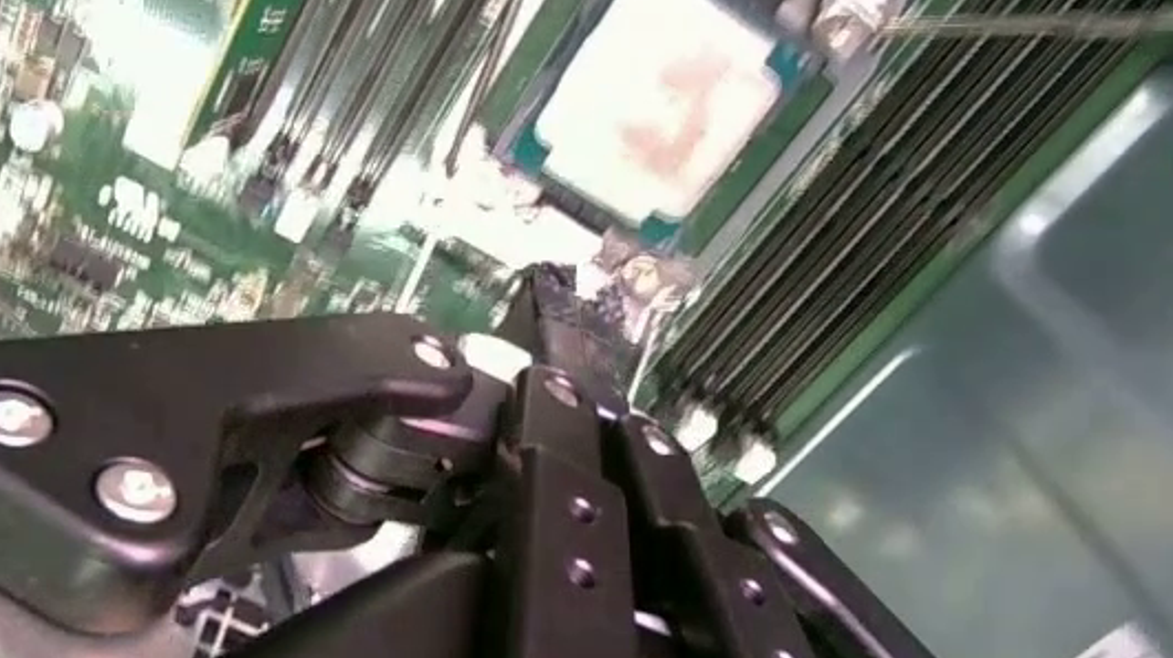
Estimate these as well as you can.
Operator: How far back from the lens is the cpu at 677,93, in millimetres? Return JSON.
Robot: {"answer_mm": 192}
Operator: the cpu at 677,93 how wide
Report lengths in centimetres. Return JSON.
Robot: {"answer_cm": 4.3}
